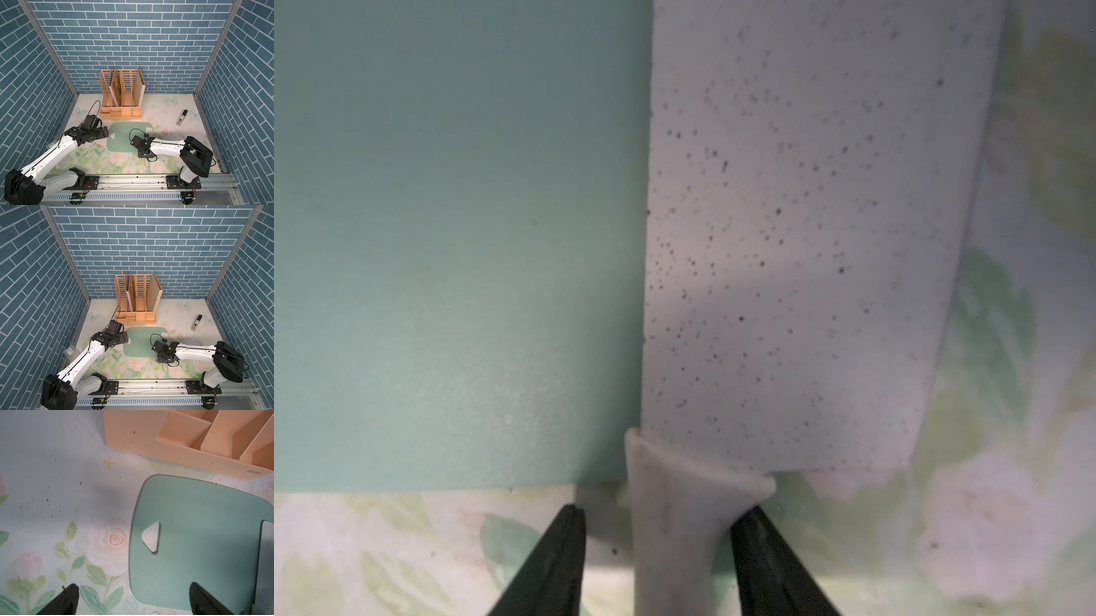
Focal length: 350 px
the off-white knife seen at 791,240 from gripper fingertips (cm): 7.6
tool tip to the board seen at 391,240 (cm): 9.1
